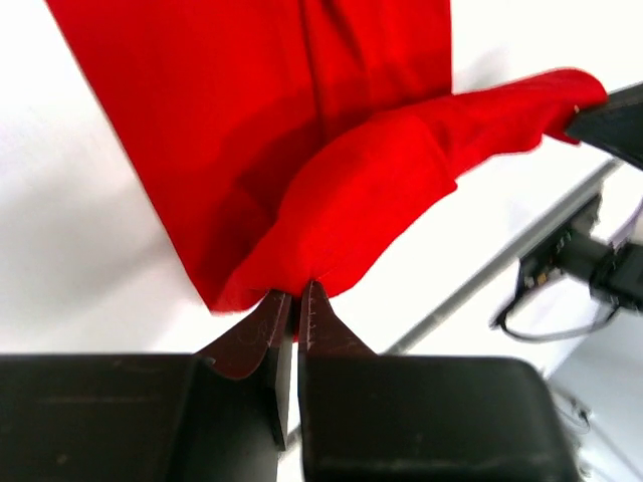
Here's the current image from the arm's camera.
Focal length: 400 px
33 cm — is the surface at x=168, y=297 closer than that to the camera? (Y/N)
Y.
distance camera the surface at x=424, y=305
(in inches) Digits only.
16.4
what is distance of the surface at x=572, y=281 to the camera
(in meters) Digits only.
0.711
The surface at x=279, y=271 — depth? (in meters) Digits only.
0.136
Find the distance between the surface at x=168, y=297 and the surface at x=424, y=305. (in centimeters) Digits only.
27.8
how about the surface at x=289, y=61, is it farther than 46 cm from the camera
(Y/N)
N.
